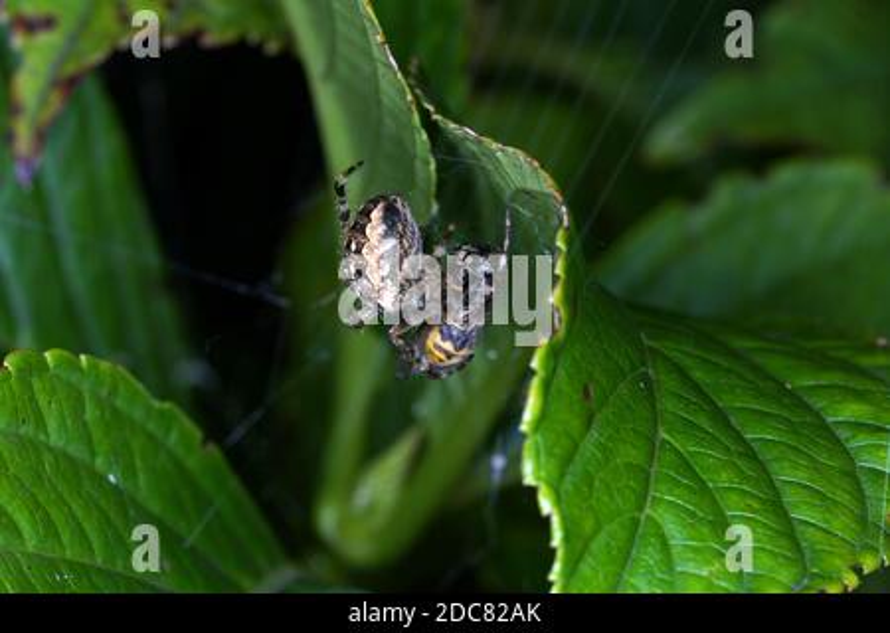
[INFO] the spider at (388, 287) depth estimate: 20.9 cm.
